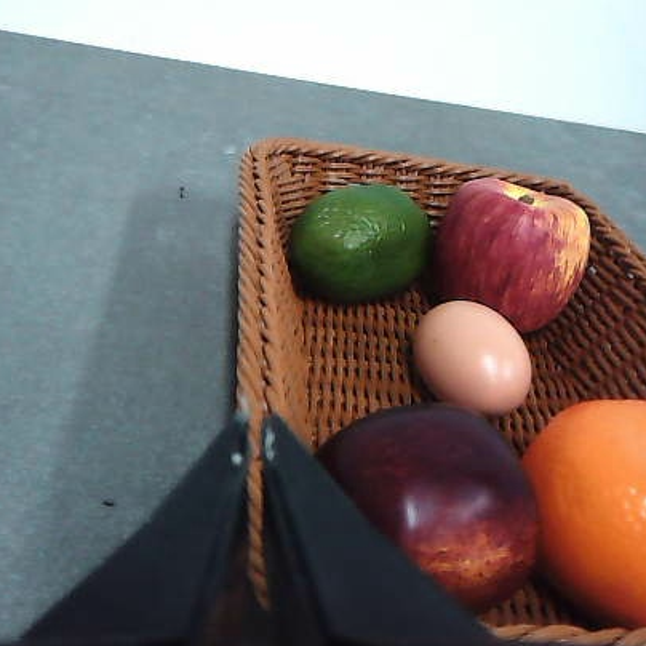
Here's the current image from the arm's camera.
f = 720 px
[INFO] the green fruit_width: 70 mm.
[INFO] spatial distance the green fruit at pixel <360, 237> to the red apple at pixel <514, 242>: 69 mm.
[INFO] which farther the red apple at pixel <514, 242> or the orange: The red apple.
